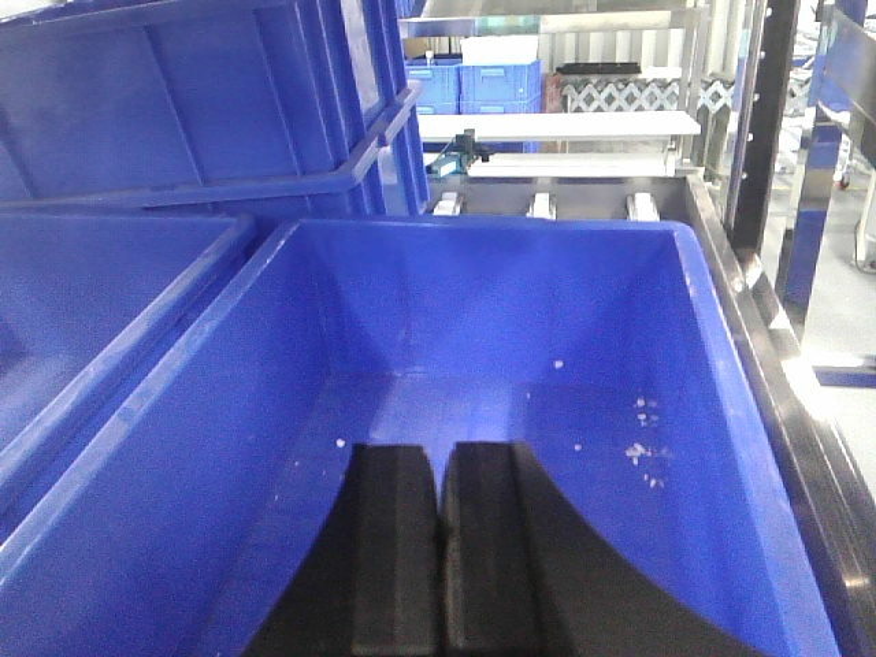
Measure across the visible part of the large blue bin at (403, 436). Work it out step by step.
Physical size: about 35.0 cm
Edges: (96, 436), (764, 436)
Size in the image = 764 - 96 = 668 px
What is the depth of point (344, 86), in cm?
63.3
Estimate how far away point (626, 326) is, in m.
0.592
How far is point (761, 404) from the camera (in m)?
0.571
